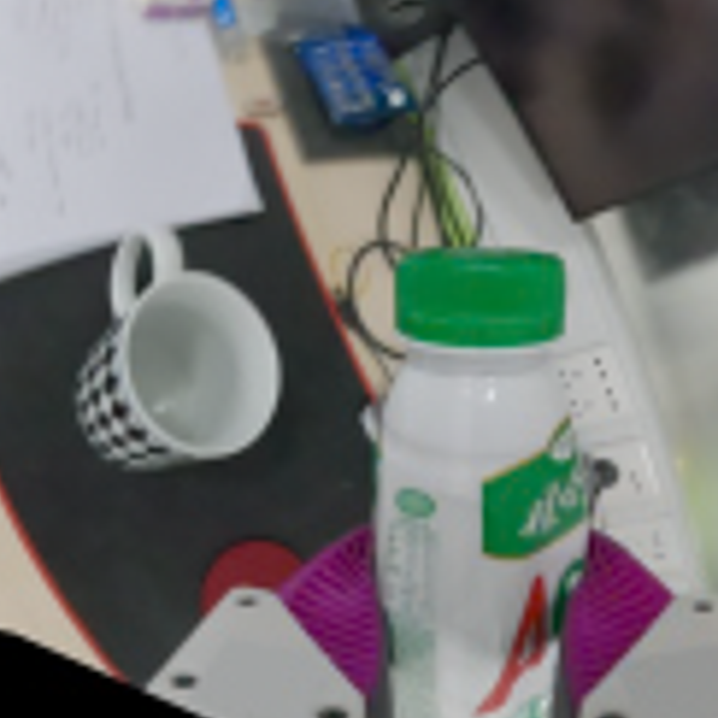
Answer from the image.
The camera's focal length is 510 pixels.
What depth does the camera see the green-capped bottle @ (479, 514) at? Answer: About 3.6 inches
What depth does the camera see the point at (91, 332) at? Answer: About 10.4 inches
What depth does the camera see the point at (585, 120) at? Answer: About 15.2 inches
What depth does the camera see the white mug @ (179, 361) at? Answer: About 10.7 inches
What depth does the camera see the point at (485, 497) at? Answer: About 3.6 inches
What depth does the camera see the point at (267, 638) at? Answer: About 3.5 inches
